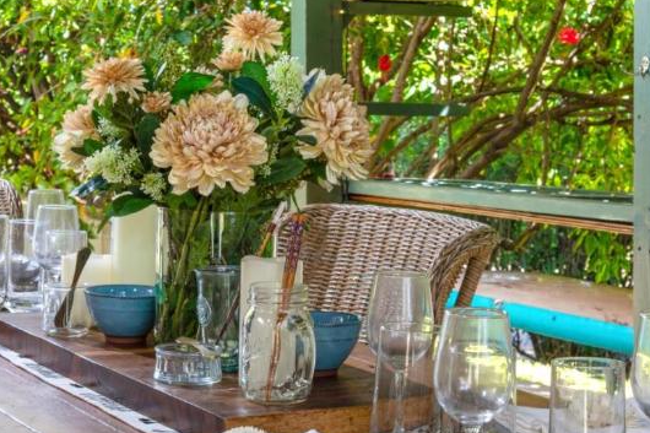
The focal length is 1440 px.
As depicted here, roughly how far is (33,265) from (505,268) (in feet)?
12.0

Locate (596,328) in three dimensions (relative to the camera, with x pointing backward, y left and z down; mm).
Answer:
(-3470, -652, 268)

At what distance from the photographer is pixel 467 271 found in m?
2.49

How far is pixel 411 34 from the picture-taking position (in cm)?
511

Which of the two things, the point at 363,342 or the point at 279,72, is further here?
the point at 363,342

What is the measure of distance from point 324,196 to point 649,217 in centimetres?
117

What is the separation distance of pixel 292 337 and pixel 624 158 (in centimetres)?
370

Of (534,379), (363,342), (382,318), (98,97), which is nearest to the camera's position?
(382,318)

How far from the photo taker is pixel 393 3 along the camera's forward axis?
3.98 metres

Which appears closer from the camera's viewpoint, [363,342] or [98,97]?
[98,97]

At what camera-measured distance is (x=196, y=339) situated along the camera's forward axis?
200 cm

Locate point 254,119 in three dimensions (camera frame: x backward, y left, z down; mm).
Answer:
(-1842, 91, -125)

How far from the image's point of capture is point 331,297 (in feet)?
8.94

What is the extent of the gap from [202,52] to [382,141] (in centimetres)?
87

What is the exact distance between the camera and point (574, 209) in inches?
126

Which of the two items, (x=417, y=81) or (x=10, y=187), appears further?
(x=417, y=81)

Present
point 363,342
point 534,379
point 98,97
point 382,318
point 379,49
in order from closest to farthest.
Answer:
1. point 382,318
2. point 98,97
3. point 363,342
4. point 534,379
5. point 379,49

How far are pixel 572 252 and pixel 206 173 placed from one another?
12.8ft

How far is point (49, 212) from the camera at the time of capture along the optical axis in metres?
2.33

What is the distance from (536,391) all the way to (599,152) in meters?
1.92

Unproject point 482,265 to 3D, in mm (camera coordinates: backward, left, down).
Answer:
(-2485, -272, 85)

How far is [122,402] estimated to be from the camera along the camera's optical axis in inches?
72.0

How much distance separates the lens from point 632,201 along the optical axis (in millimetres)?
3175
